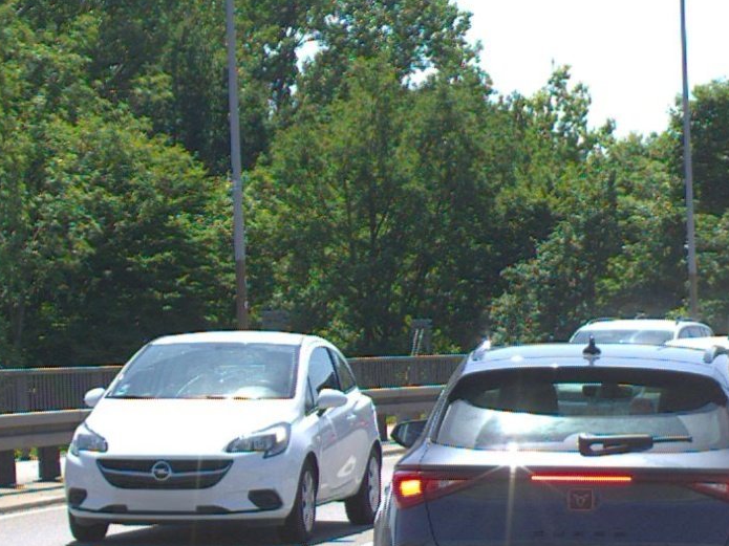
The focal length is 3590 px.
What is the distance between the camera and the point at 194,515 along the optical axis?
24.9 m

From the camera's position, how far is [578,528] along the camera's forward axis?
1319cm

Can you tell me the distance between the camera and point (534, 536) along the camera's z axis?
13.2m

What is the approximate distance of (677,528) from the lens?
13175mm

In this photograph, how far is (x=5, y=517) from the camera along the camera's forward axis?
1101 inches

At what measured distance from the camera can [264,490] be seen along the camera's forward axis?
24.8m

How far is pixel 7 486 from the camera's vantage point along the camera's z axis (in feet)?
104
